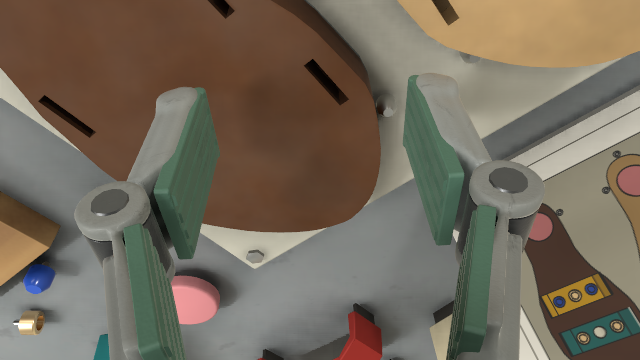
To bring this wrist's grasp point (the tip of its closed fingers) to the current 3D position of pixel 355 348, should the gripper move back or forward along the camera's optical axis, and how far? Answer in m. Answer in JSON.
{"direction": "forward", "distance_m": 0.159}

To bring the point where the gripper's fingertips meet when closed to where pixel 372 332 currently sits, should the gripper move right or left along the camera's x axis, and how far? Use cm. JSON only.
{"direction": "right", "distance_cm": 3.7}

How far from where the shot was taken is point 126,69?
16.5 centimetres

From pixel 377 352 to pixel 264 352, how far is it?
90 millimetres

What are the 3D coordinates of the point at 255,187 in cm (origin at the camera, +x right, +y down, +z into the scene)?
(-2.7, 0.3, 20.3)

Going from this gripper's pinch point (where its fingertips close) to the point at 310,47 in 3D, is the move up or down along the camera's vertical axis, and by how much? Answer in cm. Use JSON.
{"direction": "up", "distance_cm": 3.3}

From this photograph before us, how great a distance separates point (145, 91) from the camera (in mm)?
171

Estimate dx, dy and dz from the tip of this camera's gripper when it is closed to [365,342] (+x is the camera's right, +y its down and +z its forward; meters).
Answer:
(0.031, 0.113, 0.164)

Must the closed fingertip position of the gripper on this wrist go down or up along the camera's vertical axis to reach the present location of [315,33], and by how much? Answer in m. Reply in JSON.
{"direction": "up", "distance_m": 0.037}

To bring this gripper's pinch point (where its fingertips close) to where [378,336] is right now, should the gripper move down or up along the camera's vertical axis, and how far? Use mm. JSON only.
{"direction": "down", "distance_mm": 115}

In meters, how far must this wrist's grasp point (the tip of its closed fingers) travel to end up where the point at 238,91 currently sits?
0.050

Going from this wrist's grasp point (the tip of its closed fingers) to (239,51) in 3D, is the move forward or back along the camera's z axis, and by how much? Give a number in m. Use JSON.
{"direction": "forward", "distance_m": 0.027}

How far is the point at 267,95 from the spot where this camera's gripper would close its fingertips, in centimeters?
4.6

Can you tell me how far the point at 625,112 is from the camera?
21.1 cm

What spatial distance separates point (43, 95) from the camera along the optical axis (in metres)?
0.171

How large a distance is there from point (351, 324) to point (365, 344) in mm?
15

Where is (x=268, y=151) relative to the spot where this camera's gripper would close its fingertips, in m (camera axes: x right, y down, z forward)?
(-0.018, 0.000, 0.055)

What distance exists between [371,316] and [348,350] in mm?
37

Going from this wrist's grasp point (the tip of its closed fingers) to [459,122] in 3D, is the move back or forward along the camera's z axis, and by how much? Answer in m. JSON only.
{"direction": "back", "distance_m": 0.018}

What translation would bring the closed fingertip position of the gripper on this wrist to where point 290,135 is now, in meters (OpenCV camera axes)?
(-0.009, -0.006, 0.050)
